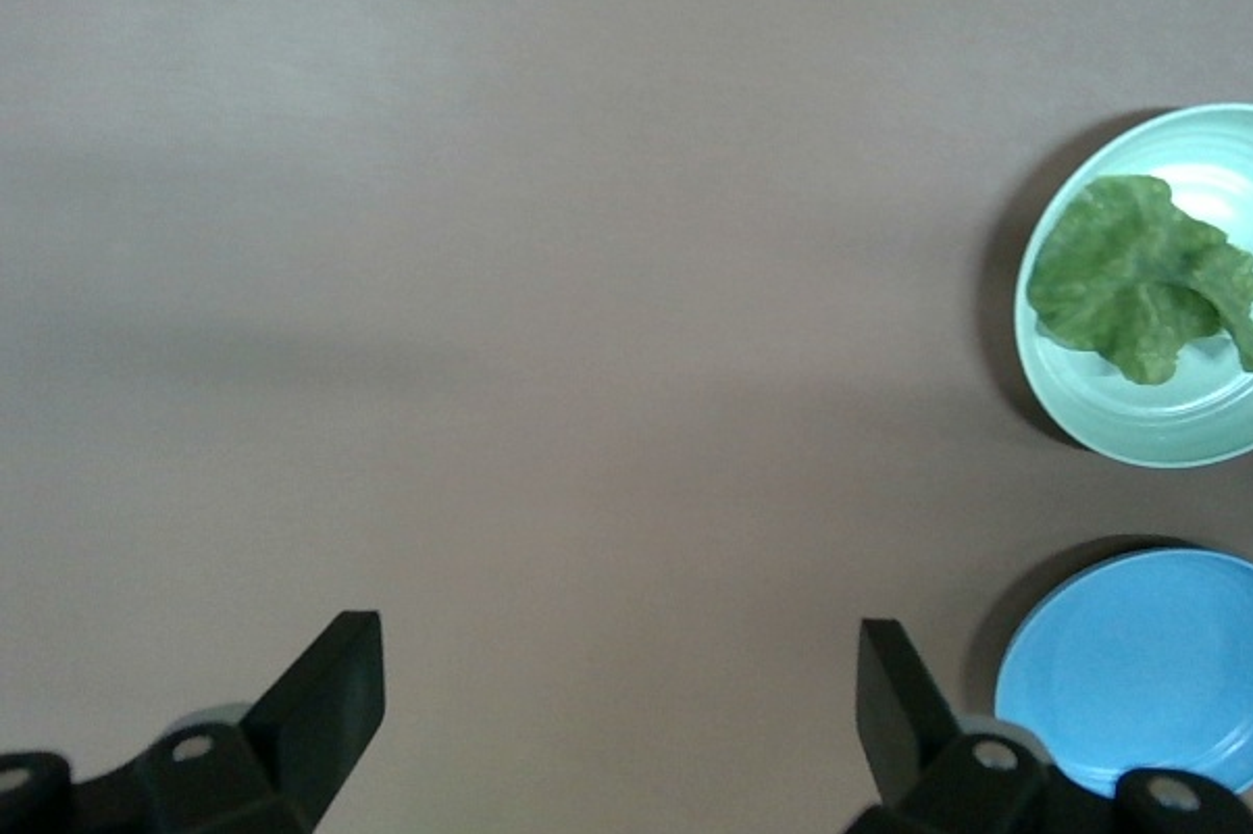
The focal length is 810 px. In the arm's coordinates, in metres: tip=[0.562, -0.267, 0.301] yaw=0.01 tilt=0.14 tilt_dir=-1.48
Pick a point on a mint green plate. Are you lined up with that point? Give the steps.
Mint green plate: pixel (1245, 167)
Spot straight below the gripper: (648, 341)
Error right in the picture ~ 0.325 m
Error up in the picture ~ 0.092 m
Picture right, in the arm's axes = (cos(yaw), sin(yaw)) = (cos(0.01), sin(0.01)) = (1.000, 0.010)
Picture up, in the arm's axes = (-sin(yaw), cos(yaw)) = (-0.010, 1.000)
Move = error right * picture right + error up * picture up = 0.325 * (1.000, 0.010) + 0.092 * (-0.010, 1.000) = (0.324, 0.095) m
Goal = tip + move = (0.562, -0.267) + (0.324, 0.095) = (0.886, -0.172) m
Length of the move = sqrt(0.324**2 + 0.095**2) = 0.338 m
Lined up (within 0.02 m)? 0.338 >= 0.02, so no
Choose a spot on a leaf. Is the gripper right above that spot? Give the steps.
Leaf: pixel (1135, 279)
Spot straight below the gripper: (648, 341)
Error right in the picture ~ 0.260 m
Error up in the picture ~ 0.034 m
Picture right, in the arm's axes = (cos(yaw), sin(yaw)) = (cos(0.01), sin(0.01)) = (1.000, 0.010)
Picture up, in the arm's axes = (-sin(yaw), cos(yaw)) = (-0.010, 1.000)
Move = error right * picture right + error up * picture up = 0.260 * (1.000, 0.010) + 0.034 * (-0.010, 1.000) = (0.260, 0.037) m
Goal = tip + move = (0.562, -0.267) + (0.260, 0.037) = (0.822, -0.230) m
Length of the move = sqrt(0.260**2 + 0.037**2) = 0.263 m
Lined up (within 0.02 m)? 0.263 >= 0.02, so no
